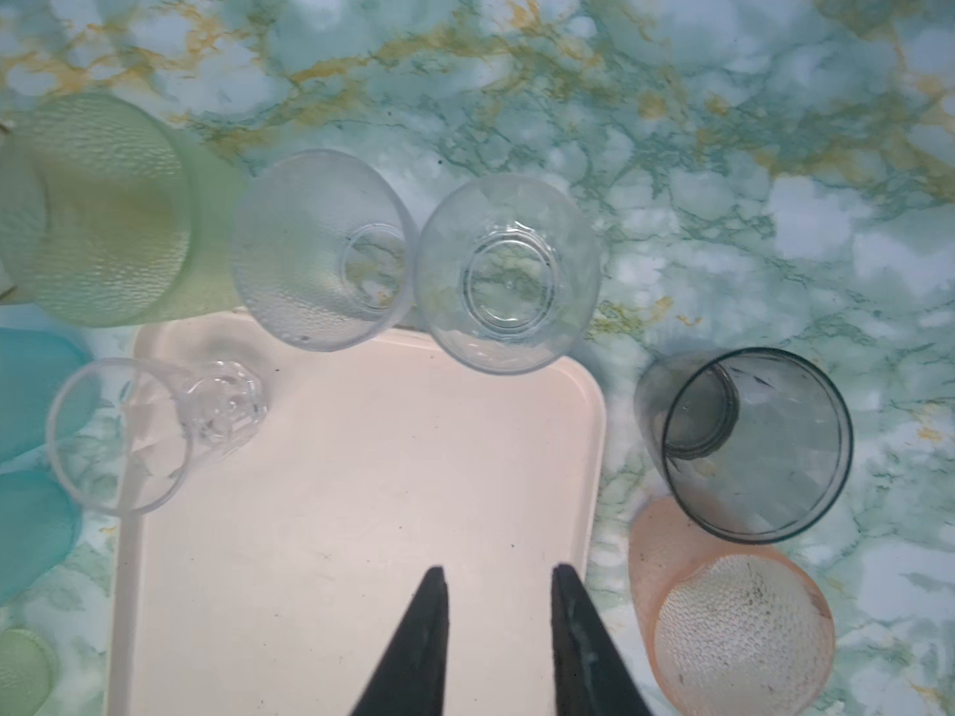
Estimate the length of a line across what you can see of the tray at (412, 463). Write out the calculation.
Physical size ~ 27.1 cm
Edges: (124, 523), (585, 560)
Apparent size = sqrt((585 - 124)**2 + (560 - 523)**2) = 462 px
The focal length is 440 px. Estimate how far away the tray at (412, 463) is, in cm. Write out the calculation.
Depth = focal length * physical size / apparent size = 440 * 27.1 / 462 = 25.8 cm
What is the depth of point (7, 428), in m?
0.215
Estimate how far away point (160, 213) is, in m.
0.155
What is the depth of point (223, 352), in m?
0.255
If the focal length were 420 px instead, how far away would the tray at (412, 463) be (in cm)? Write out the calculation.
Depth = focal length * physical size / apparent size = 420 * 27.1 / 462 = 24.6 cm
